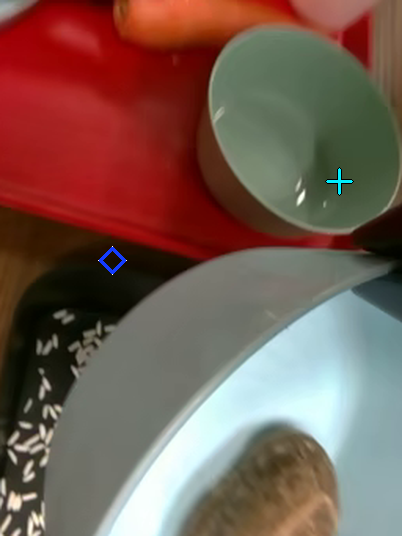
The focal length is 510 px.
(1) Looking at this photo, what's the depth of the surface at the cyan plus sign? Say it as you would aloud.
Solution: thirty centimetres
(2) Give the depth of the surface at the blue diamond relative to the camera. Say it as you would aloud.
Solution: twenty-five centimetres
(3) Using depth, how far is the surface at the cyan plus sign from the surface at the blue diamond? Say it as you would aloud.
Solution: fourteen centimetres
